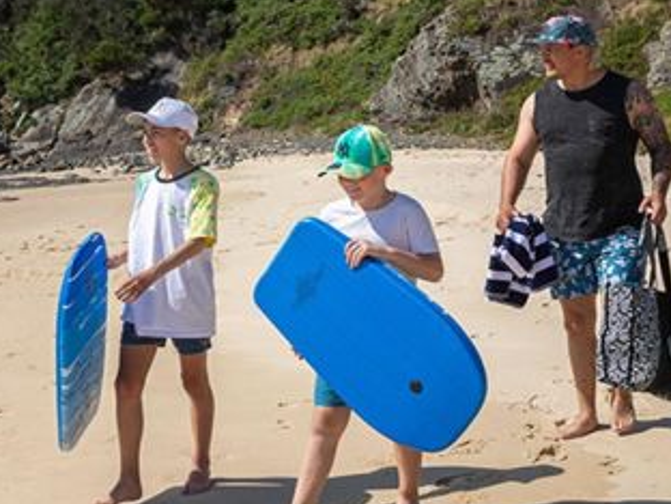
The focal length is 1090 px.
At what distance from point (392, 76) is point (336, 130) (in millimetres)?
1967

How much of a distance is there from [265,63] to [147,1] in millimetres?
7249

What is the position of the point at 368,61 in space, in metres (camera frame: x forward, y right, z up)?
(29.90, 0.90, 5.23)

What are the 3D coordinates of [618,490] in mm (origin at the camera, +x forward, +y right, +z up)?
(4127, 1017, -859)

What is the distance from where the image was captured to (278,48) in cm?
3360

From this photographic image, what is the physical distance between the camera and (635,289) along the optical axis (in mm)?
4604

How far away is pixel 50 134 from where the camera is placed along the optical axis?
37.4 metres

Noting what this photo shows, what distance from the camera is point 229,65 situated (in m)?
34.3

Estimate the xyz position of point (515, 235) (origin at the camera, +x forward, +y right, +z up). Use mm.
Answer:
(4553, 727, 69)

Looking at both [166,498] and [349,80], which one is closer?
[166,498]

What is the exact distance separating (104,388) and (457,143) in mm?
16389

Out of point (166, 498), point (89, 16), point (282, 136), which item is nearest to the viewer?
point (166, 498)

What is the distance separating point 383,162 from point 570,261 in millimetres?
1487

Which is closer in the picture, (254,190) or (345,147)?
(345,147)

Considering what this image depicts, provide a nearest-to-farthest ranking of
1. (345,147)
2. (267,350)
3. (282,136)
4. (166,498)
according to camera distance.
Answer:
(345,147) → (166,498) → (267,350) → (282,136)

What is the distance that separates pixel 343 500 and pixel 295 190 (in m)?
10.4

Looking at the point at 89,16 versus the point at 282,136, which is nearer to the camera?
the point at 282,136

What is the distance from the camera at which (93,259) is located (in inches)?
174

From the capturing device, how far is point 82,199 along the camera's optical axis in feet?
63.6

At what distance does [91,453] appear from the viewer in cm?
490

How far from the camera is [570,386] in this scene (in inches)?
222

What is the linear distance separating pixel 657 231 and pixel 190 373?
6.64ft

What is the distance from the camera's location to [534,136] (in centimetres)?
489
